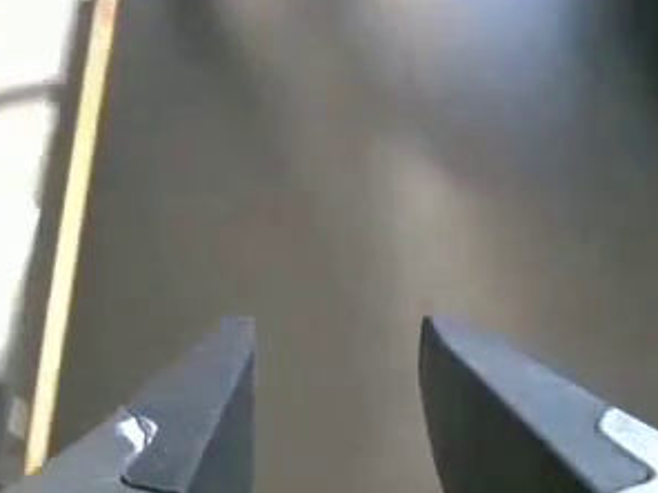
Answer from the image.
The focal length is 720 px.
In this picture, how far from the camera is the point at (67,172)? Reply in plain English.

The distance from the camera to the point at (67,172) is 35.1 cm.

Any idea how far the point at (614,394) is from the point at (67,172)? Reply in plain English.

Between the point at (614,394) and the point at (67,172), the distance is 26.2 cm.

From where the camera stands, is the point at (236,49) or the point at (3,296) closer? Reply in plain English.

Out of the point at (236,49) and the point at (3,296), closest to the camera is the point at (236,49).

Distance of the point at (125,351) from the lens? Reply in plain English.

The point at (125,351) sits 29.9 cm from the camera.

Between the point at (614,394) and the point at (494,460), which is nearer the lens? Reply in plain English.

Measured from the camera, the closer of the point at (494,460) and the point at (614,394) is the point at (494,460).

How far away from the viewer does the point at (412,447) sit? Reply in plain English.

As far as I can tell, the point at (412,447) is 25.1 cm from the camera.

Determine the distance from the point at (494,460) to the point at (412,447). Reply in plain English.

distance from the point at (494,460) to the point at (412,447) is roughly 17.6 cm

